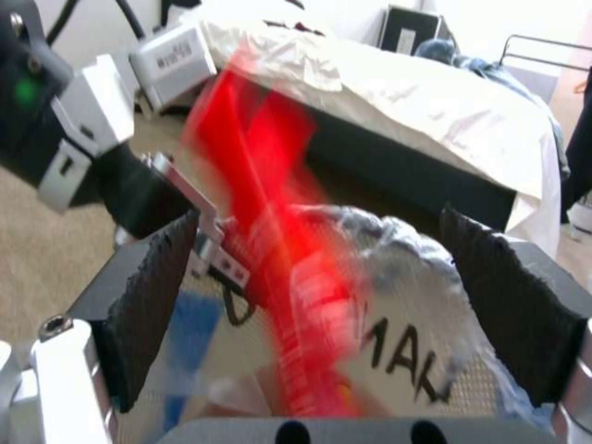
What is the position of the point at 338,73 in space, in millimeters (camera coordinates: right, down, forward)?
(169, -449, 1204)

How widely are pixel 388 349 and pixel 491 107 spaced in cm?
105.7

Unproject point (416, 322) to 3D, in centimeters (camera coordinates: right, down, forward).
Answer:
(7.1, 4.4, 17.8)

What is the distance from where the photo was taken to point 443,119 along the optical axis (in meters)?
1.047

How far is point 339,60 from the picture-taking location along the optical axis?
1.210 m

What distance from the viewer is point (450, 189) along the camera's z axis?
1080mm

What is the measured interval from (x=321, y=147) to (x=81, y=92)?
122.1 centimetres

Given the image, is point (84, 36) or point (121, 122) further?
point (84, 36)

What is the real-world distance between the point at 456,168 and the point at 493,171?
0.116 metres

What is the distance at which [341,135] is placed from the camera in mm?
1263

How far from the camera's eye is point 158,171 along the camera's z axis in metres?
0.170

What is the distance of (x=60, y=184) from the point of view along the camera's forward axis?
158 mm

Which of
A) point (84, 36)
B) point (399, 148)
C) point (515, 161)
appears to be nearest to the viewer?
point (515, 161)

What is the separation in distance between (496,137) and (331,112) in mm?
590

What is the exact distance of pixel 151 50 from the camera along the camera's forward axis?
0.587ft

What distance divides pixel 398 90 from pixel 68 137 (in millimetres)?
1139

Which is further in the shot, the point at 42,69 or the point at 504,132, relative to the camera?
the point at 504,132

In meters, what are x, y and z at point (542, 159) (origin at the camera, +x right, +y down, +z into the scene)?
(0.745, -0.143, 0.906)

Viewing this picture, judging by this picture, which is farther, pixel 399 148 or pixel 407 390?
pixel 399 148

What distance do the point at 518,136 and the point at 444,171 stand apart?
225mm

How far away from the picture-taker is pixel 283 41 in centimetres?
132.2

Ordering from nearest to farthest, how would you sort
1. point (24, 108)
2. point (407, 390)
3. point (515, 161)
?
point (24, 108)
point (407, 390)
point (515, 161)

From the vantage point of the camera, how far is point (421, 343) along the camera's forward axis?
0.178 meters
